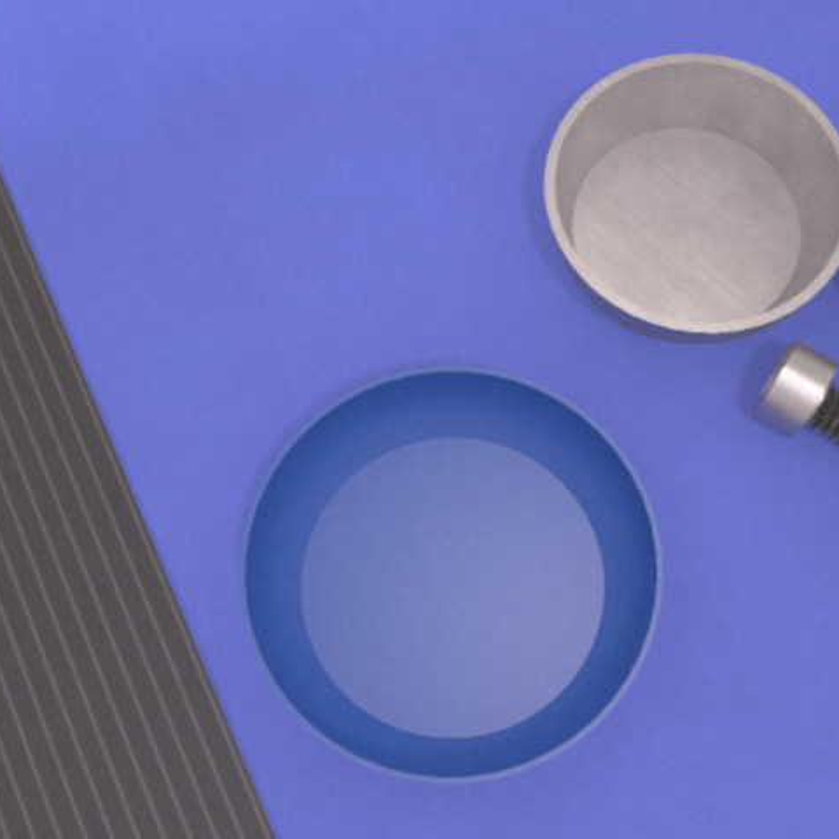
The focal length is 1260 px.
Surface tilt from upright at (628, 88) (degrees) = 9
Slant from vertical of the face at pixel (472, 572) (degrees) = 90
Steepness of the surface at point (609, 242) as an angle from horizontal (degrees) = 0
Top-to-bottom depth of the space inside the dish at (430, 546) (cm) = 3.0
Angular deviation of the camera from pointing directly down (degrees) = 19
